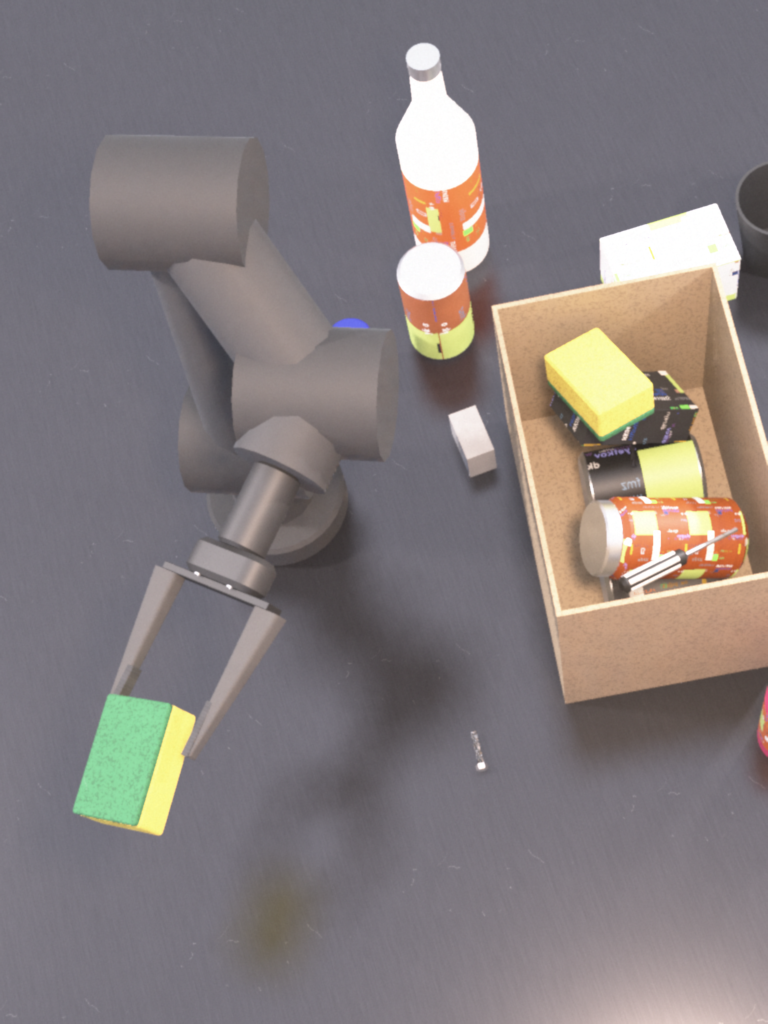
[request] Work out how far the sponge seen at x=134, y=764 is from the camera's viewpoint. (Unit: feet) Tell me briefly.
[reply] Roughly 4 feet from the viewpoint.
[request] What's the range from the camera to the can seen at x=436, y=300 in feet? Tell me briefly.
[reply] Close to 5 feet.
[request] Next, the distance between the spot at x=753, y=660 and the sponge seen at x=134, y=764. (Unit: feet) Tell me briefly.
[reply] Approximately 2 feet.
